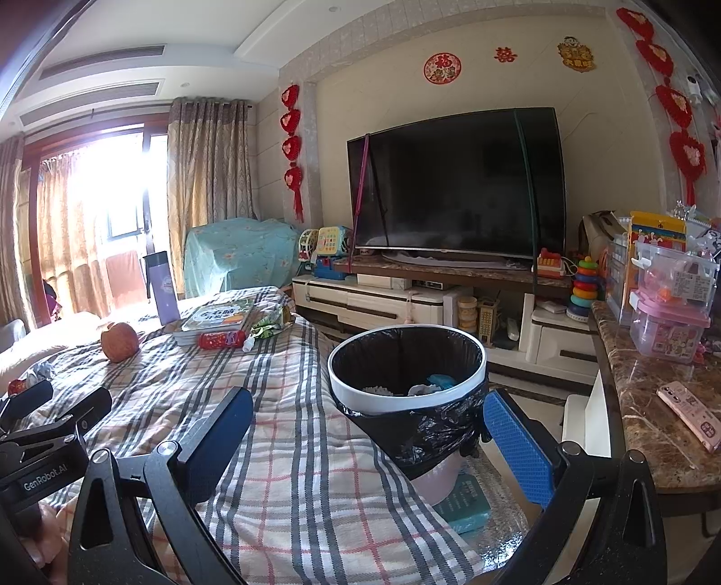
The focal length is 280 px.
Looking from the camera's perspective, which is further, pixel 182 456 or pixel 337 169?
pixel 337 169

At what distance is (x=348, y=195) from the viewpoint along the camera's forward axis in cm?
188.4

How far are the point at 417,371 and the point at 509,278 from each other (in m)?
0.78

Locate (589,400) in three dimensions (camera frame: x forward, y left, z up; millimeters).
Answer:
(616, -685, -281)

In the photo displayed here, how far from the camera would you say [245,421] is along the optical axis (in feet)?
0.30

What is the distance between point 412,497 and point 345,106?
2205mm

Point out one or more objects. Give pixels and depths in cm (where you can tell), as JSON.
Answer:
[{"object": "white-rimmed bin", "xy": [407, 359], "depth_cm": 44.7}, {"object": "marble counter", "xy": [648, 414]}, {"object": "phone", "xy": [690, 414]}, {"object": "TV", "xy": [455, 184], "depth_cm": 118.2}]

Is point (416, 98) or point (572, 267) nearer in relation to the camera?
point (572, 267)

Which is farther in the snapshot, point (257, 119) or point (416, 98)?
point (257, 119)

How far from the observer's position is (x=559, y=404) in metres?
0.85

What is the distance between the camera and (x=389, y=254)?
1.63m

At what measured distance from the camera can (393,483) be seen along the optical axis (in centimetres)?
20.5

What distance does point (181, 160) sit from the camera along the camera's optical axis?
1.86 meters

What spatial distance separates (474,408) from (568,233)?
4.009 feet

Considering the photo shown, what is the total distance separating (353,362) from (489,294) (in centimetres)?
110.6

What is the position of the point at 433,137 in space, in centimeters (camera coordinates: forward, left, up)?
(116.2, -33.3, 86.1)

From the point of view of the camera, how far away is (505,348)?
1113 mm

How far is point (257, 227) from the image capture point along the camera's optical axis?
209.9 centimetres
